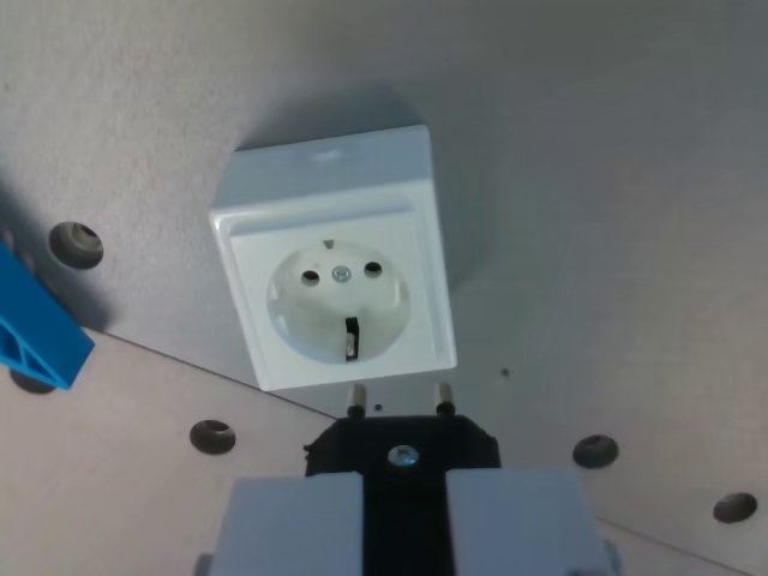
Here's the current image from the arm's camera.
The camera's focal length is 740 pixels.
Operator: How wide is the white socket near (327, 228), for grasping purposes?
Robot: 5.8 cm
